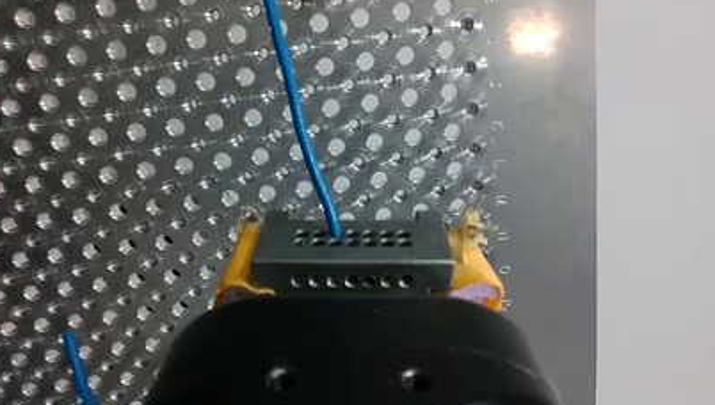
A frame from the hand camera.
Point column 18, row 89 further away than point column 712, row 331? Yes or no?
no
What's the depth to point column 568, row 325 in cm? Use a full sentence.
As far as I can tell, point column 568, row 325 is 30.3 cm from the camera.
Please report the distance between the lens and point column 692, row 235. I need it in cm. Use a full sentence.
The distance from the camera to point column 692, row 235 is 29.4 cm.
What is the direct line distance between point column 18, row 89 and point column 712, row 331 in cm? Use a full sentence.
Point column 18, row 89 and point column 712, row 331 sit about 39.9 cm from each other.
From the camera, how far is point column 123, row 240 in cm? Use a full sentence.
The distance from the camera to point column 123, row 240 comes out to 28.7 cm.
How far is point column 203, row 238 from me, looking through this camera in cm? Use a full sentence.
The depth of point column 203, row 238 is 29.1 cm.
